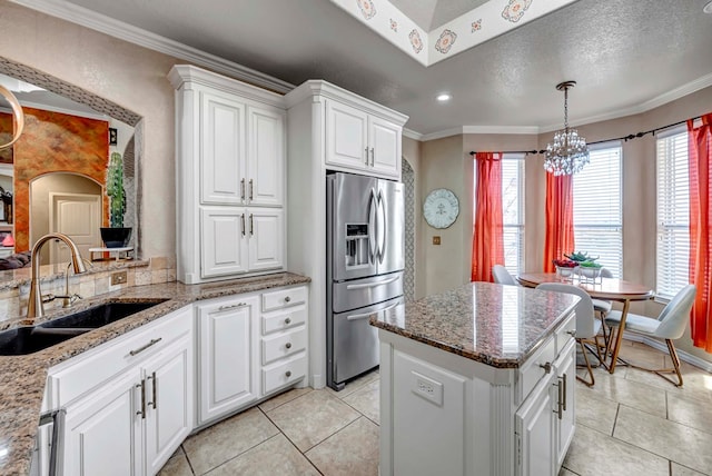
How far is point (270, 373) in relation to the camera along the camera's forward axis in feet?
7.63

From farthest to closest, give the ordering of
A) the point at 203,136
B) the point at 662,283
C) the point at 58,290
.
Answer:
1. the point at 662,283
2. the point at 203,136
3. the point at 58,290

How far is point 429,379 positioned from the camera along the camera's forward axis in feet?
3.99

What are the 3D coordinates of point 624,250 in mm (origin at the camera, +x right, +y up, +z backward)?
(3128, -149, -3674)

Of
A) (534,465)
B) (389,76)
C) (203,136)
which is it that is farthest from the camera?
(389,76)

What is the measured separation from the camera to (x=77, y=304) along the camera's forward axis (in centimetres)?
172

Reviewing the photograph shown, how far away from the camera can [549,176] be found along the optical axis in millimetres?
4090

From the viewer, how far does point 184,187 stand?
2234 millimetres

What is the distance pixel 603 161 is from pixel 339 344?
383cm

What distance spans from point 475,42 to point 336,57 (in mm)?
1049

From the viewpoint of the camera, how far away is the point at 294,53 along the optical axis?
8.04 ft

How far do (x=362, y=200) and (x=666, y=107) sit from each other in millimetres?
3402

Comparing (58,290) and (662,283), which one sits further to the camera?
(662,283)

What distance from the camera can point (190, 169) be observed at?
2207 mm

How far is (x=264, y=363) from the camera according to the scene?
229cm

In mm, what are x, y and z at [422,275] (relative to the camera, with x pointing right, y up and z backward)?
(995, -560, -4742)

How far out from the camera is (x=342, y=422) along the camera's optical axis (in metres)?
2.13

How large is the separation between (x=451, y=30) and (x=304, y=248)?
6.81ft

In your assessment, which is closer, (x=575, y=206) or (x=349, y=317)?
(x=349, y=317)

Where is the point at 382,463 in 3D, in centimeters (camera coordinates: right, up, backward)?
(12, -101, -142)

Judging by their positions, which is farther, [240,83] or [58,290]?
[240,83]

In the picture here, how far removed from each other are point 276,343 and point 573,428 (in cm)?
194

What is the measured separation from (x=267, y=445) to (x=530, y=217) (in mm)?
4038
